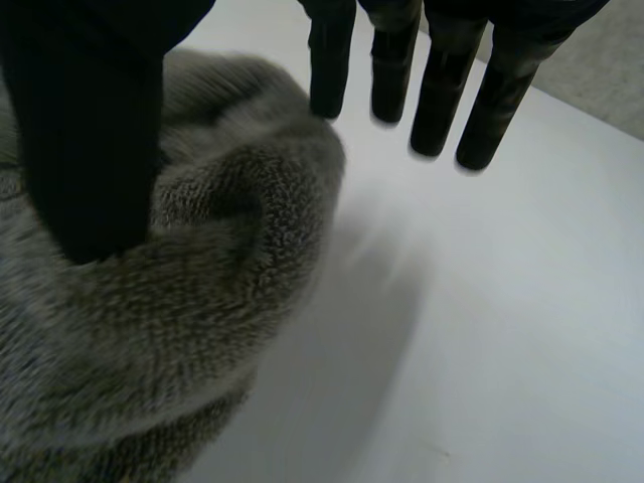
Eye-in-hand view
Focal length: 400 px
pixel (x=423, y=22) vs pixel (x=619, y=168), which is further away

Pixel (x=423, y=22).

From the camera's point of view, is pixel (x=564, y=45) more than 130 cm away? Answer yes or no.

No.

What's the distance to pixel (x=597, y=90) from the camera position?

60.8 cm.

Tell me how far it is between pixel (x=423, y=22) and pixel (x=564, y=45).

21.7 cm.

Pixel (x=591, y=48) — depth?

58.3 cm.

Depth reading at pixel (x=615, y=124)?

62.0 cm.

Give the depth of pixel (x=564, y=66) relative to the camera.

60.9 cm.

